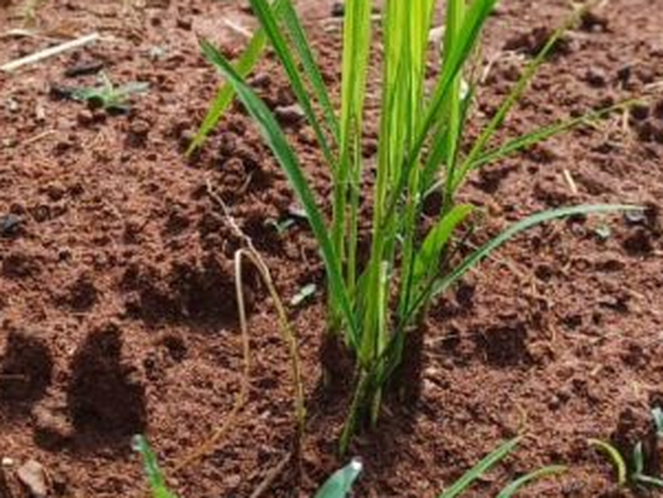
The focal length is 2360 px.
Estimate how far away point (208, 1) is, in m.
1.236
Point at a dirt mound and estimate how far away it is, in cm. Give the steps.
Pixel: (104, 386)
Opposite edges: (95, 327), (113, 441)
Apparent span = √((113 − 95)² + (441 − 327)²) = 115 px
Real span ≈ 4.6 cm
Depth = focal length × real span / apparent span = 2360 × 4.6 / 115 = 94.4 cm
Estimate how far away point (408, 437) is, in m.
0.925
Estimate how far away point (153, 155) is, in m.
1.065
